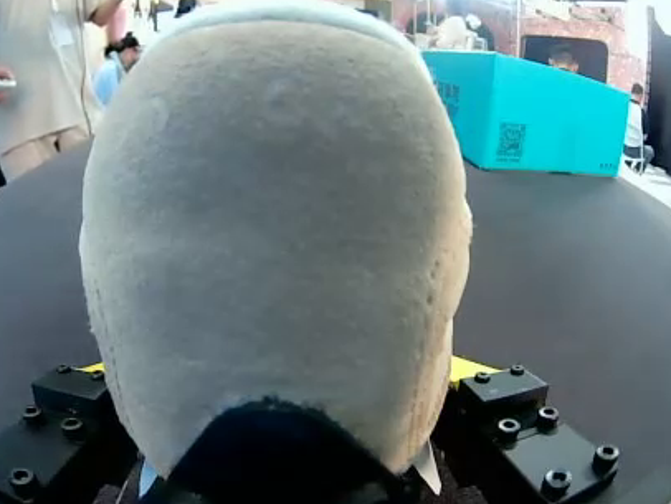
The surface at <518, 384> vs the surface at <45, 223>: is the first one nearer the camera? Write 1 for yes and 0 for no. 1
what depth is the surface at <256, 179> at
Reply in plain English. The surface at <256, 179> sits 48 millimetres from the camera.
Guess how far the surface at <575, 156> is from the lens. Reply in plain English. From the lens, the surface at <575, 156> is about 393 millimetres away.
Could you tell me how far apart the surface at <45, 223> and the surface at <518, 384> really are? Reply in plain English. The actual distance between the surface at <45, 223> and the surface at <518, 384> is close to 347 millimetres.
